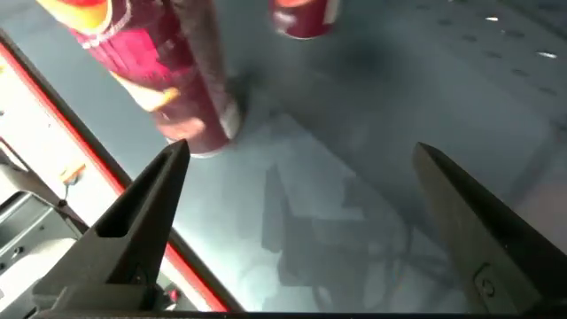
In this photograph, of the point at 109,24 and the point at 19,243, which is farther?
the point at 19,243

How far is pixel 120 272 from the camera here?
0.221ft

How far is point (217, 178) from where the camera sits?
0.241 meters

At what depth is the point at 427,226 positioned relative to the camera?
234 mm

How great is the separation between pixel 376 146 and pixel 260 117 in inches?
4.17

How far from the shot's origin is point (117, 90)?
270mm

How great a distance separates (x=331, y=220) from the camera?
23.3 cm

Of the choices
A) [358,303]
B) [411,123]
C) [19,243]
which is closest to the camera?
[358,303]

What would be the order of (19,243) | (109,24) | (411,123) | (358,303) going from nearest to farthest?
1. (109,24)
2. (358,303)
3. (411,123)
4. (19,243)

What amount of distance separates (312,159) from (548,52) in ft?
0.707

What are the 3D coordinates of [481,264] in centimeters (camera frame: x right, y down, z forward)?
(5.4, 2.9, 7.8)

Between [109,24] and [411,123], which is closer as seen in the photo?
[109,24]

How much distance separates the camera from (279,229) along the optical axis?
23.0cm

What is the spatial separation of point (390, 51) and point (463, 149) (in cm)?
11.5

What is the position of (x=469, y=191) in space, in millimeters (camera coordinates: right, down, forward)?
(58, 10, 89)

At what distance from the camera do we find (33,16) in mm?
302

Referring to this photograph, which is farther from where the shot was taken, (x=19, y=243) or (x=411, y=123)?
(x=19, y=243)

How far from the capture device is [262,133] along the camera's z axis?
25.5 centimetres

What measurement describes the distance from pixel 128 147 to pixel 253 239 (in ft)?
0.436

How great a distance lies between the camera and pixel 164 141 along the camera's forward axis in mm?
251

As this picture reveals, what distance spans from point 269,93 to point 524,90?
24.0 cm

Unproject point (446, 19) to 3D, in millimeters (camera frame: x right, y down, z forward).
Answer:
(157, -132, 274)

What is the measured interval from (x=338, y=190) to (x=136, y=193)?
0.178 m
